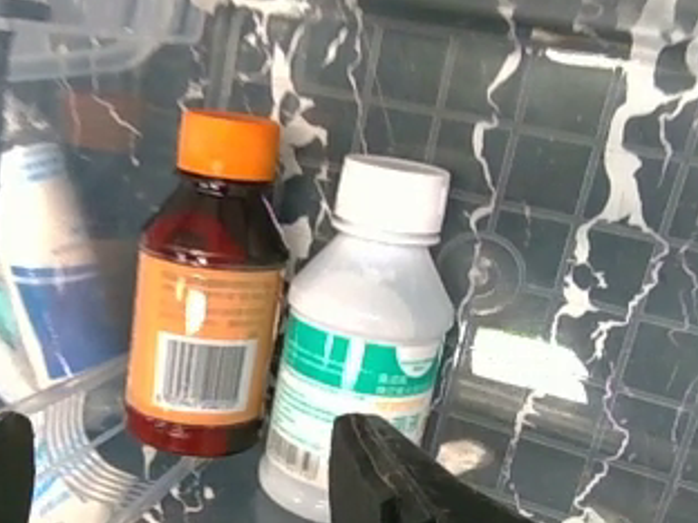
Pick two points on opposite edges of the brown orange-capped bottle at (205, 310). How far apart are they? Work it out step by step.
Actual span ≈ 9.9 cm
Opposite edges: (184, 455), (235, 115)
Span in the image = √((235 - 184)² + (455 - 115)²) = 344 px
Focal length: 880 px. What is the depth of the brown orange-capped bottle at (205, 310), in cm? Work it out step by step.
Distance from the camera = focal length × actual span / span in the image = 880 × 9.9 / 344 = 25.3 cm
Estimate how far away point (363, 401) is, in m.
0.232
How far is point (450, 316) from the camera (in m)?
0.242
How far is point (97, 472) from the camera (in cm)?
25.4
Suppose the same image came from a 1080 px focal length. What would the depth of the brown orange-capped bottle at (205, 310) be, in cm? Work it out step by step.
Distance from the camera = focal length × actual span / span in the image = 1080 × 9.9 / 344 = 31.1 cm
